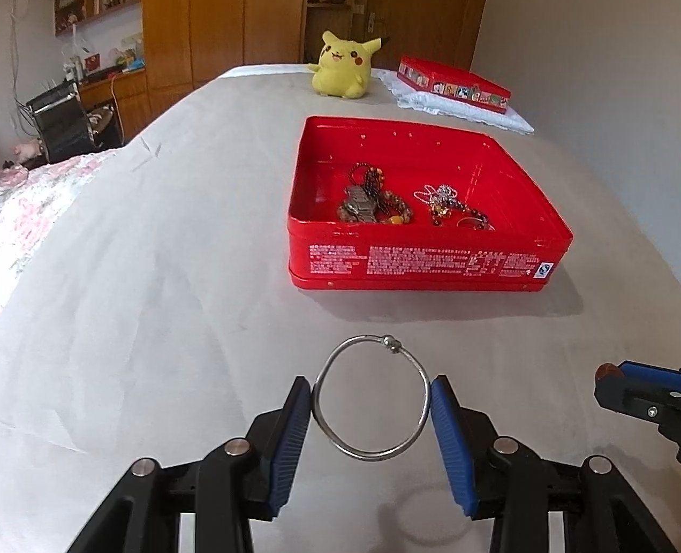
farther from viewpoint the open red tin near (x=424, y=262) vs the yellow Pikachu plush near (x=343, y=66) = the yellow Pikachu plush
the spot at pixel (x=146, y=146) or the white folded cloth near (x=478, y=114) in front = the spot at pixel (x=146, y=146)
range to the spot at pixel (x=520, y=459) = 6.4 cm
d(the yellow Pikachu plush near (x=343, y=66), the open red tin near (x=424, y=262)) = 56.2 cm
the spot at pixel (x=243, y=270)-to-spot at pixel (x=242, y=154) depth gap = 15.6 cm
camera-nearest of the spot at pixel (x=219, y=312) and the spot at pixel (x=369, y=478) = the spot at pixel (x=369, y=478)
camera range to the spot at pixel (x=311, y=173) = 38.6 cm
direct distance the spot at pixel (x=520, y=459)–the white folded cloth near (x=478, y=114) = 77.8 cm
